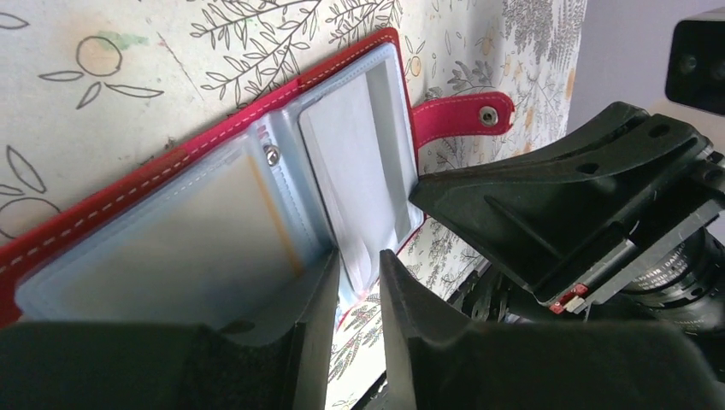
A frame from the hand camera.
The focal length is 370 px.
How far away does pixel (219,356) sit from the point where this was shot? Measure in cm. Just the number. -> 4.1
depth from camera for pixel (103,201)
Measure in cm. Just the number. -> 8.2
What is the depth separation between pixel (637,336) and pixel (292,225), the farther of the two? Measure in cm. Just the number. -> 9.4
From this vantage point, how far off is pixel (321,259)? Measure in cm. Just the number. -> 13.3
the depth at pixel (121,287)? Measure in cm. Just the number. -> 8.6
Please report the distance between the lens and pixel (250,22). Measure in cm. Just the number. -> 10.4
